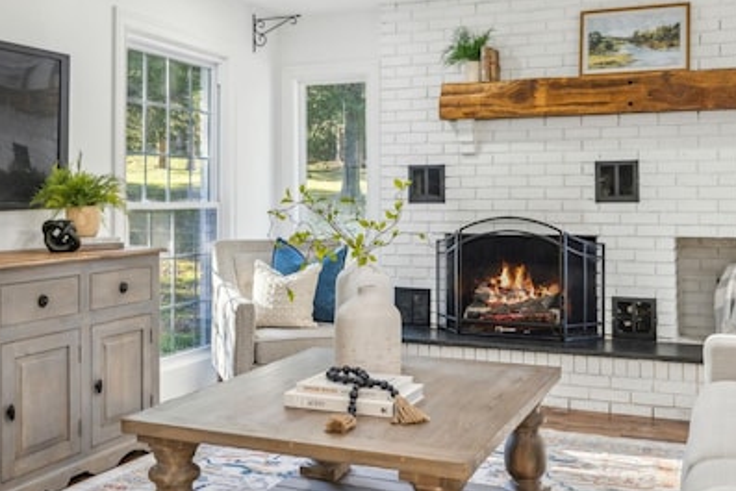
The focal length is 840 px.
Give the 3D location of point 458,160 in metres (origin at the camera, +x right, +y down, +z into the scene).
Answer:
(0.58, -0.55, 5.33)

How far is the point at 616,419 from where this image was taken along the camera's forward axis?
4.54 m

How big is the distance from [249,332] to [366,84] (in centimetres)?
220

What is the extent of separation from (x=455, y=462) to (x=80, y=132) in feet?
9.18

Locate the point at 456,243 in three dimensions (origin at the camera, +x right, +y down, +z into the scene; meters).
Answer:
(0.56, -0.01, 5.28)

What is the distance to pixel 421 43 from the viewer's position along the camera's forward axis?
17.6 ft

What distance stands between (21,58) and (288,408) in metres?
2.15

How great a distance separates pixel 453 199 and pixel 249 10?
6.08 feet

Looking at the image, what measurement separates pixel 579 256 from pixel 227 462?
98.4 inches

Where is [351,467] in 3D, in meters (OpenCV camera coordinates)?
(-0.06, 0.84, 3.24)

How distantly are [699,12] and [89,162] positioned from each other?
11.4ft

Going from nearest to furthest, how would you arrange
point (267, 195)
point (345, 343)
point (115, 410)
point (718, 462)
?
1. point (718, 462)
2. point (345, 343)
3. point (115, 410)
4. point (267, 195)

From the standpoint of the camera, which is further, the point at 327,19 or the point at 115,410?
the point at 327,19

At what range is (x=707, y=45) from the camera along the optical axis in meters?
4.75

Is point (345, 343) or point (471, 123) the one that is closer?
point (345, 343)

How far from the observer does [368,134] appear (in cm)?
564

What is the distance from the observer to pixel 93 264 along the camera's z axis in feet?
11.4

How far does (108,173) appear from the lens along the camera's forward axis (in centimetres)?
422

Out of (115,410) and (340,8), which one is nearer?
(115,410)

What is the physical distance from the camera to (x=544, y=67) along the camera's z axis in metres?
5.10

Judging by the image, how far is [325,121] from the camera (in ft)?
19.2

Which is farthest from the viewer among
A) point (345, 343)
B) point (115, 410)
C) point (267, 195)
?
point (267, 195)

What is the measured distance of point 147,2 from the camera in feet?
14.6
